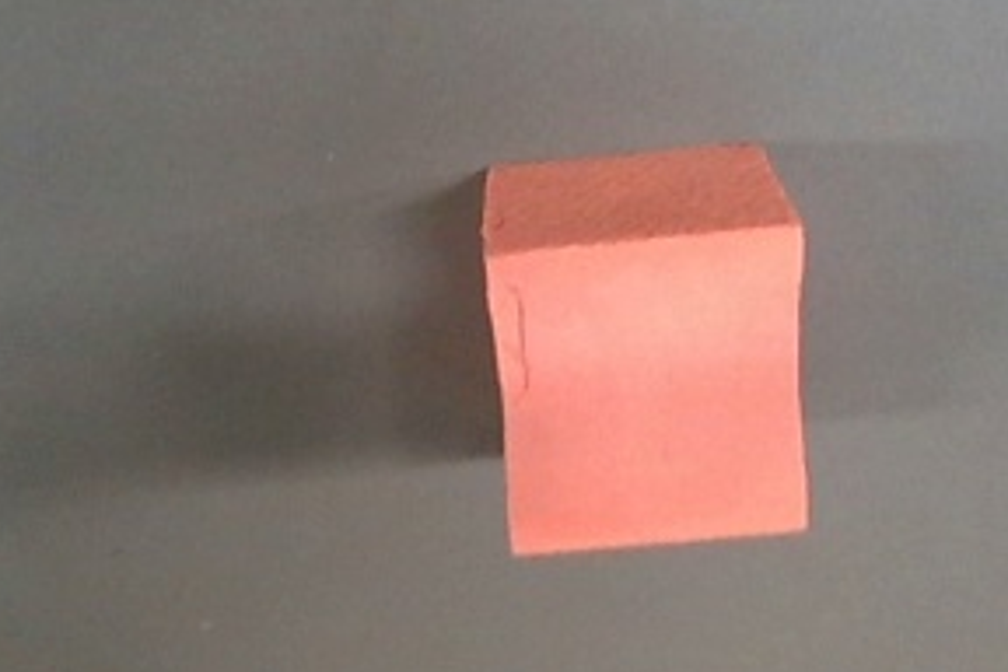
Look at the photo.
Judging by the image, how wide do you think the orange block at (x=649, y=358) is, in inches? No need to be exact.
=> The physical width of the orange block at (x=649, y=358) comes out to 2 in.
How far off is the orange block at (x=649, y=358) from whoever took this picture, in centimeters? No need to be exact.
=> The distance between the lens and the orange block at (x=649, y=358) is 26 cm.
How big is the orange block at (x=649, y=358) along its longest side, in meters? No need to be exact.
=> Based on the photo, the length of the orange block at (x=649, y=358) is estimated at 0.08 m.
